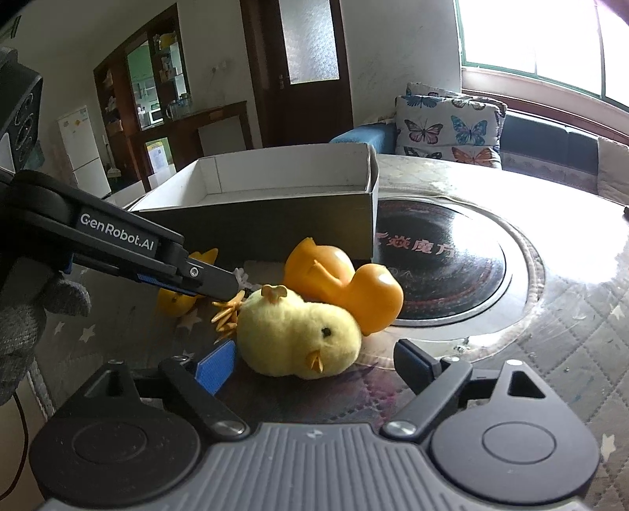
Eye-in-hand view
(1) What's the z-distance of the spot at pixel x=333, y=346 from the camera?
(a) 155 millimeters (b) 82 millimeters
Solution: a
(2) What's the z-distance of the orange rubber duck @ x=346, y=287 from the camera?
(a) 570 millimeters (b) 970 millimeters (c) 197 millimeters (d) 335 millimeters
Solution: c
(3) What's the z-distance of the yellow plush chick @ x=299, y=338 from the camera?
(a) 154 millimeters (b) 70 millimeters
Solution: a
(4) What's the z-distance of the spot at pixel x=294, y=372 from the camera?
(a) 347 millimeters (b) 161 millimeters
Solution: b
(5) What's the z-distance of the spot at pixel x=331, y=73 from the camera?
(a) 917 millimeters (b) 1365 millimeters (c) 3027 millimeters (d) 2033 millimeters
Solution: d
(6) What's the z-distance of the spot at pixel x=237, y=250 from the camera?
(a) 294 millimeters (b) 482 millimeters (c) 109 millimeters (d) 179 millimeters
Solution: a
